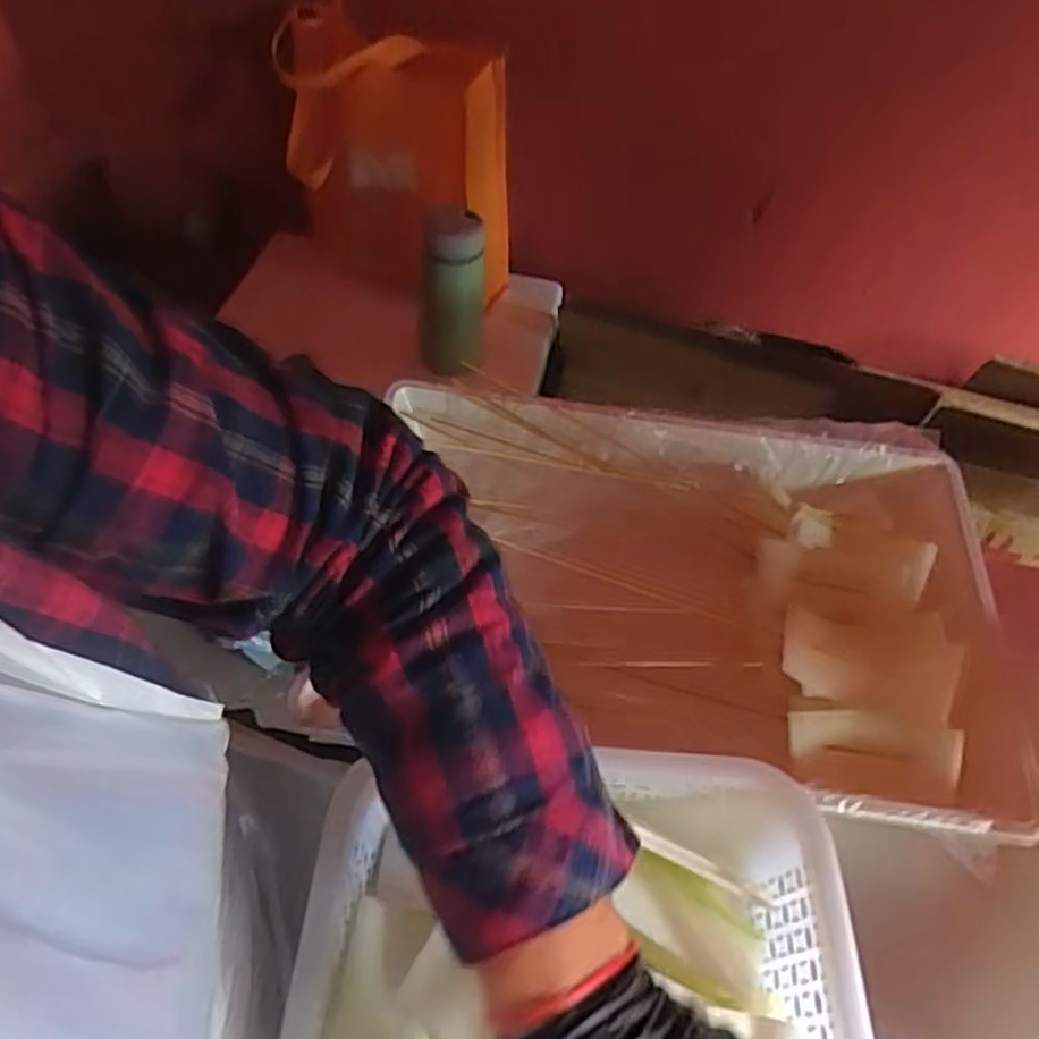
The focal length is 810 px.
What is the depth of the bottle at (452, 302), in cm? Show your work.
Edges: (458, 207), (449, 377)
Real size ≈ 17.6 cm
Apparent size = sqrt((458 - 449)^2 + (377 - 207)^2) = 170 px
Depth = focal length * real size / apparent size = 810 * 17.6 / 170 = 83.9 cm
